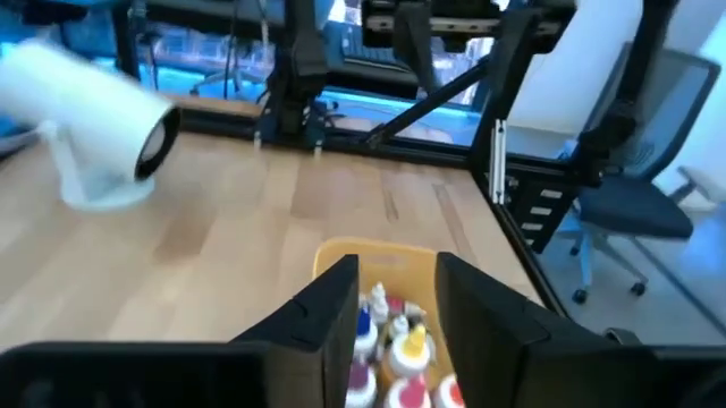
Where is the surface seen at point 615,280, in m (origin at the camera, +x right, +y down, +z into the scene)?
(1.285, 0.375, 1.877)

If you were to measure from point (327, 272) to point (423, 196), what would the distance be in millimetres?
543

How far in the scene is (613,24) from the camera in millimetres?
2904

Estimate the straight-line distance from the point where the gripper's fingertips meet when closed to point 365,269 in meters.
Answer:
0.284

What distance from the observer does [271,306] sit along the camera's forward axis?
38.5cm

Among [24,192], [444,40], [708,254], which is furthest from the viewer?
[708,254]

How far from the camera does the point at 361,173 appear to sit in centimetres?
64.3

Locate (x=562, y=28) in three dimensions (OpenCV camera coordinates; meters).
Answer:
(0.174, -0.160, 0.324)

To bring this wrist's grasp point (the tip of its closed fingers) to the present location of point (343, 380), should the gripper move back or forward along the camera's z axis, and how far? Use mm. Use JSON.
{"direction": "back", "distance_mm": 30}

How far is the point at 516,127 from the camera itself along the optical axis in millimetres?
3465

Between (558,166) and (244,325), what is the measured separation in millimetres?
702

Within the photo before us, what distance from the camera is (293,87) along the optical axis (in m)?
0.598

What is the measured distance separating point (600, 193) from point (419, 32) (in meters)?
1.744

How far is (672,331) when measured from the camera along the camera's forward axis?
1.647 meters

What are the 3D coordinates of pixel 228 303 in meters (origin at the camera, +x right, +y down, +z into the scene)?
(-0.143, 0.099, 0.379)

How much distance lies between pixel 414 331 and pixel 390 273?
0.127 metres

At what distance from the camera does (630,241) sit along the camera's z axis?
221.5 centimetres

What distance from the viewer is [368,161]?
0.688 metres

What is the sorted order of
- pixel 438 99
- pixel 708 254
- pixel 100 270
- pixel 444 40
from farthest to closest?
pixel 708 254, pixel 438 99, pixel 100 270, pixel 444 40

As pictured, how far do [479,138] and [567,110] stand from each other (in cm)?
320.6

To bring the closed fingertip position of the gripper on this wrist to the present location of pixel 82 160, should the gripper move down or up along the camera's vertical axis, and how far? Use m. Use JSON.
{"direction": "up", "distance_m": 0.073}

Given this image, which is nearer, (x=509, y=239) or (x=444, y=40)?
(x=444, y=40)

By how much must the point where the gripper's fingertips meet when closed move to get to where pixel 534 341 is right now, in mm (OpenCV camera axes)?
(17, 3, -51)

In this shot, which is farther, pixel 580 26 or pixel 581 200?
pixel 580 26

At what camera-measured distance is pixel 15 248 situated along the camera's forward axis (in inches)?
15.04

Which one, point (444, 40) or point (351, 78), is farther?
point (351, 78)

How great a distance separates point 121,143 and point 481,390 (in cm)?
44.7
